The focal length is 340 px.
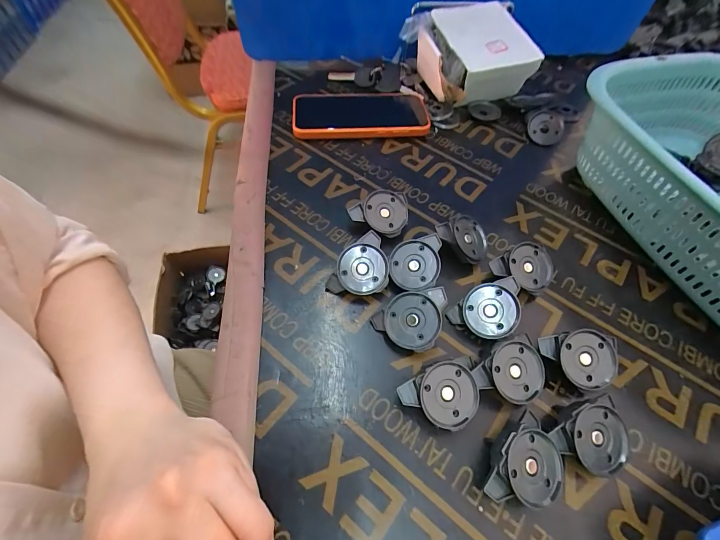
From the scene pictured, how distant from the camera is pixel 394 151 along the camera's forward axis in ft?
1.318

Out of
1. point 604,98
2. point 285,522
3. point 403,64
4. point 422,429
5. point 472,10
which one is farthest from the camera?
point 403,64

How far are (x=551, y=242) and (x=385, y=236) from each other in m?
0.166

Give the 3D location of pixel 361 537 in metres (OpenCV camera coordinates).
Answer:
(0.001, 0.159, 0.199)

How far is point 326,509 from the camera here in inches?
8.10

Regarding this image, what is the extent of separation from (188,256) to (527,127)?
78.2cm

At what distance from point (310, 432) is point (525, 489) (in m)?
0.137

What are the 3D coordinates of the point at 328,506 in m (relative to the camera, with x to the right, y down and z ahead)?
(-0.019, 0.145, 0.207)

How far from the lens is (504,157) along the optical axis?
0.407m

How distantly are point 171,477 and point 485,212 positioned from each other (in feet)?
1.065

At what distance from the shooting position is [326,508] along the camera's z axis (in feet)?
0.676

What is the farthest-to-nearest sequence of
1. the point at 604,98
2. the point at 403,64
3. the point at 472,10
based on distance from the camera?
the point at 403,64 → the point at 472,10 → the point at 604,98

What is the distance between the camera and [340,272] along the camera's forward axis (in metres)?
0.281

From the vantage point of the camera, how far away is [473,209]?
348mm

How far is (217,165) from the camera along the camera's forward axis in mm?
1371

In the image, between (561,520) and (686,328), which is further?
(686,328)

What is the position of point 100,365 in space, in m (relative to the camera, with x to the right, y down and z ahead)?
(-0.187, 0.068, 0.241)

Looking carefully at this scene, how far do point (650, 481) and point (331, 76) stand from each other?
0.545 meters

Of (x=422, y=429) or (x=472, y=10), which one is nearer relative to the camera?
(x=422, y=429)

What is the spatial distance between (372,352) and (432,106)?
341 mm

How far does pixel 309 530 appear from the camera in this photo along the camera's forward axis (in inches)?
7.84

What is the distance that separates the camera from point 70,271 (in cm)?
27.6
